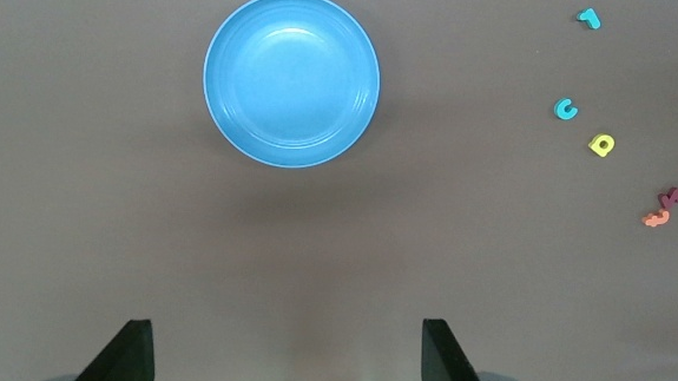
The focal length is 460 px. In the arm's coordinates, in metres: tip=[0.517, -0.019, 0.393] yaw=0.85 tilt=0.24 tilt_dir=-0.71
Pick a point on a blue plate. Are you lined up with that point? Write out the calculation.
Blue plate: pixel (291, 69)
Spot straight below the gripper: (306, 102)
Error right in the picture ≈ -0.016 m
Error up in the picture ≈ 0.039 m
Picture right, in the arm's axes = (cos(yaw), sin(yaw)) = (cos(0.85), sin(0.85)) = (0.660, 0.751)
Picture up, in the arm's axes = (-sin(yaw), cos(yaw)) = (-0.751, 0.660)
Move = error right · picture right + error up · picture up = -0.016 · (0.660, 0.751) + 0.039 · (-0.751, 0.660) = (-0.040, 0.014) m
Goal = tip + move = (0.517, -0.019) + (-0.040, 0.014) = (0.477, -0.005) m
Length of the move = √((-0.040)² + 0.014²) = 0.042 m
Lined up (within 0.02 m)? 0.042 ≥ 0.02, so no
